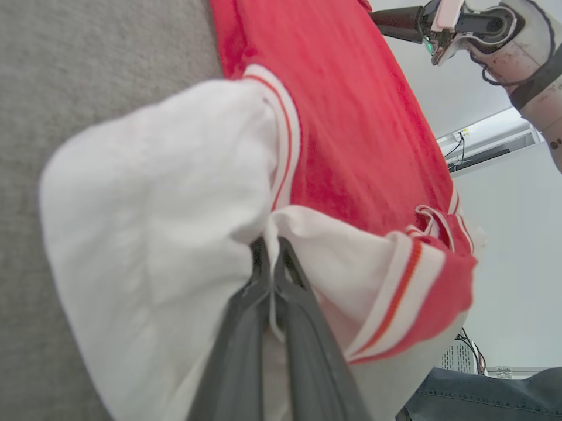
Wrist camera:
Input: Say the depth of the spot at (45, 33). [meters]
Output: Approximately 0.065 meters
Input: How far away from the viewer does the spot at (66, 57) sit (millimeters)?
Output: Approximately 69 millimeters
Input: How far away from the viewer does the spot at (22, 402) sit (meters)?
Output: Approximately 0.058 meters
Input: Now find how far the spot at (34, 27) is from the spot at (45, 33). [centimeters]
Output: Approximately 0.2 centimeters
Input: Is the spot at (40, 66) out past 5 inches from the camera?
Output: No
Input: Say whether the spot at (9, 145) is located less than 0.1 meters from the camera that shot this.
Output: Yes
